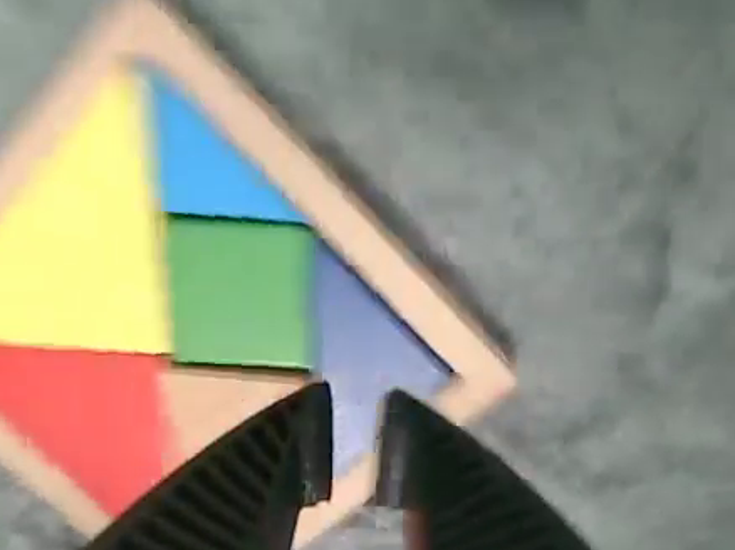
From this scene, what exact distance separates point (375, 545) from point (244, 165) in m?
0.114

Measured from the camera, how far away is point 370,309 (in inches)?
7.29

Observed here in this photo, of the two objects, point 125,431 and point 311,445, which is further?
point 125,431

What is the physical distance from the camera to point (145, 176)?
180 millimetres

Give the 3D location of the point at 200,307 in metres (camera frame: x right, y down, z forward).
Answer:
(-0.041, 0.008, 0.188)

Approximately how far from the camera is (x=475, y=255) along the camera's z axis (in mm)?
183

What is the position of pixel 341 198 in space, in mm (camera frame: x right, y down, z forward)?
(-6, -18, 175)

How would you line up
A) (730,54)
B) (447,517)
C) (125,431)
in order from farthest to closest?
(125,431)
(730,54)
(447,517)

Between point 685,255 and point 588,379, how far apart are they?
3.8 cm

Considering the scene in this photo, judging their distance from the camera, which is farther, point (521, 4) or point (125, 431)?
point (125, 431)

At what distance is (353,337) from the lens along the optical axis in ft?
0.618

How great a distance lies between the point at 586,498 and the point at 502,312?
0.057m

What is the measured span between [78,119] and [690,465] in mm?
171

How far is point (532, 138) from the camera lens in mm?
172

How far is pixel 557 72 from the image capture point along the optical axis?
0.544ft

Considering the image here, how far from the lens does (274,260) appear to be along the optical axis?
0.596 ft

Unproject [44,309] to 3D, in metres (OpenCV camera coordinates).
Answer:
(-0.083, 0.009, 0.197)

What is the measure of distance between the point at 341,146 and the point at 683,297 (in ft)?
0.287

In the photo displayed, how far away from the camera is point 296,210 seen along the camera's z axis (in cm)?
17.8

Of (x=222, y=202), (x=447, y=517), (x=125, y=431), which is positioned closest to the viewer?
(x=447, y=517)

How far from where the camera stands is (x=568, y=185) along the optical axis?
0.571 feet

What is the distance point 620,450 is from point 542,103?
0.090 metres

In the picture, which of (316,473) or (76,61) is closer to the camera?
(316,473)
